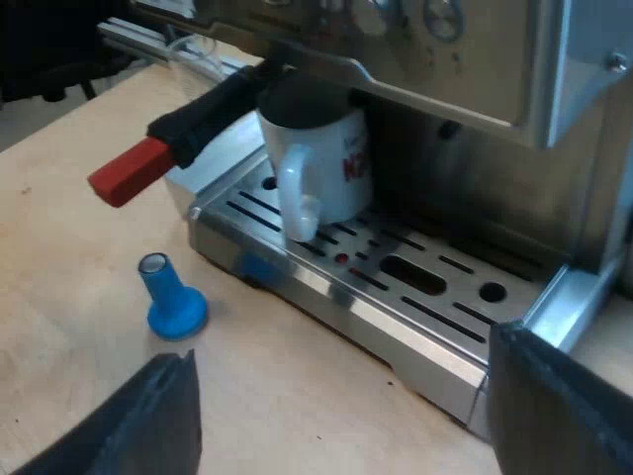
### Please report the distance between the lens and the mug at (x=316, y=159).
44.2 cm

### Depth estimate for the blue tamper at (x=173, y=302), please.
48.9 cm

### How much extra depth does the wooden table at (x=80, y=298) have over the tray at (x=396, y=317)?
13.3 cm

